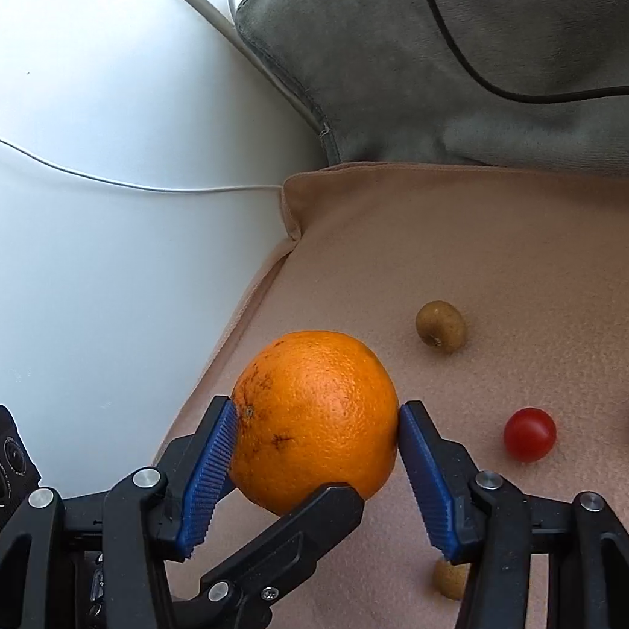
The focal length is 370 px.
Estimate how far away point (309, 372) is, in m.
0.117
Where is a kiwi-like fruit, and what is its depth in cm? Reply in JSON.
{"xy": [439, 322], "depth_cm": 18.9}
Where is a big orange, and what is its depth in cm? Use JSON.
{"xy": [315, 401], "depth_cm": 11.1}
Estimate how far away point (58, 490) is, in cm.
25.0
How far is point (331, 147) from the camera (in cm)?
30.6
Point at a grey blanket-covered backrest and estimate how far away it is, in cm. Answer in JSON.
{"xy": [456, 47], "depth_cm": 13.2}
